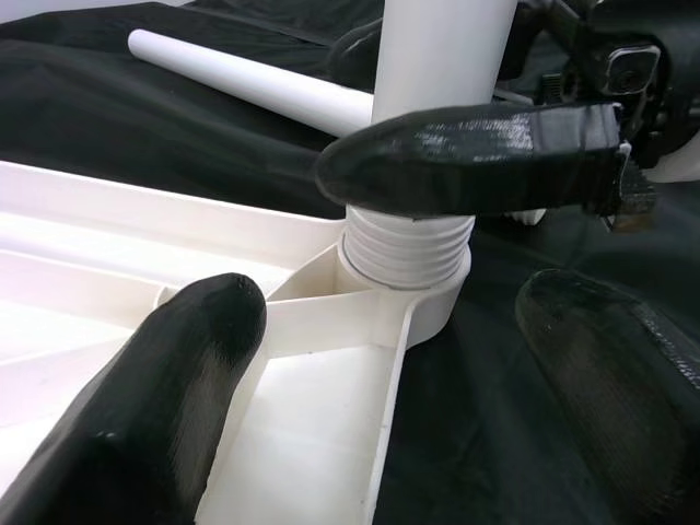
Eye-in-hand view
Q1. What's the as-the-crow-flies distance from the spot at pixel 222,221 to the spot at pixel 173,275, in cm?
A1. About 3.7 cm

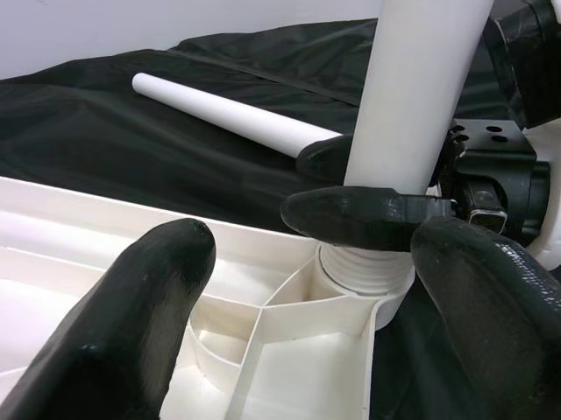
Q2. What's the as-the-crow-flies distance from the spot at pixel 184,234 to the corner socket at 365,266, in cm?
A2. About 11.1 cm

